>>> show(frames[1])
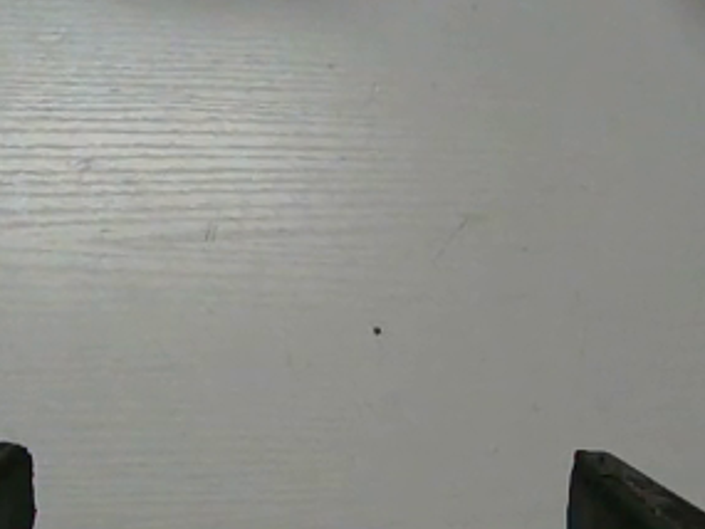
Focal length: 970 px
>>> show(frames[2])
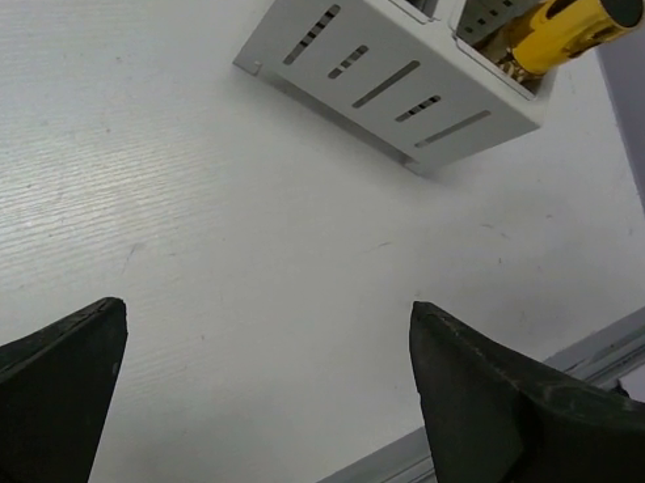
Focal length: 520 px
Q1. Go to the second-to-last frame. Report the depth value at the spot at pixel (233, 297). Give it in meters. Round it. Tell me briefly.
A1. Somewhere near 0.35 m.

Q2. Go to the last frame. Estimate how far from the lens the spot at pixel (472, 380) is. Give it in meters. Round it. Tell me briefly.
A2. Somewhere near 0.10 m.

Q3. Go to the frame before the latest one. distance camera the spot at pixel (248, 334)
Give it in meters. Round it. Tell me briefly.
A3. Estimated at 0.35 m.

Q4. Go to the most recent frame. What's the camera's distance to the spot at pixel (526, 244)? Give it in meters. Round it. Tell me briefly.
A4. Looks like 0.52 m.

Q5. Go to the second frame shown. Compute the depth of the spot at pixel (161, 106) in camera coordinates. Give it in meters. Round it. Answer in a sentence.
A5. That's 0.37 m.

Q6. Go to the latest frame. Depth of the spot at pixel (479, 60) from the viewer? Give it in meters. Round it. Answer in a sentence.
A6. It's roughly 0.33 m from the lens.

